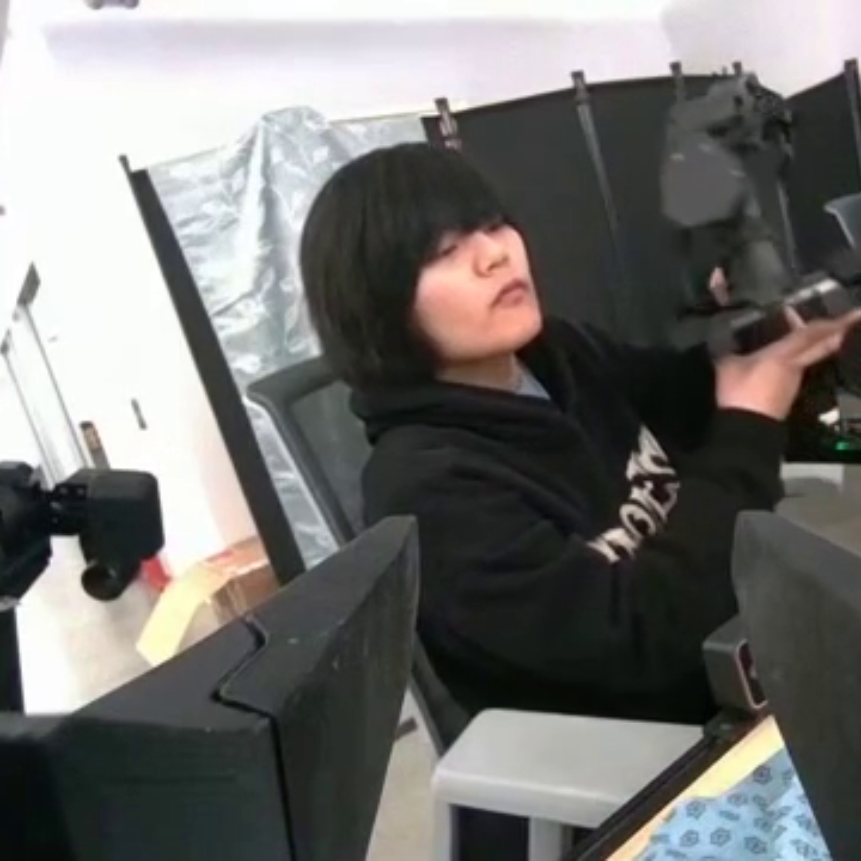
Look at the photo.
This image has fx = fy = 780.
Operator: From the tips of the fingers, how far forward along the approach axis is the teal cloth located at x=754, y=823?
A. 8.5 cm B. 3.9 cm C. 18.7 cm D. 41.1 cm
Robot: C. 18.7 cm
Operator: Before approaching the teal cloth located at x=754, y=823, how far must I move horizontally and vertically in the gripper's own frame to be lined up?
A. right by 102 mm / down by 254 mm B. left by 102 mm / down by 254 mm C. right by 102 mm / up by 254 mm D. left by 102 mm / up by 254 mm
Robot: A. right by 102 mm / down by 254 mm
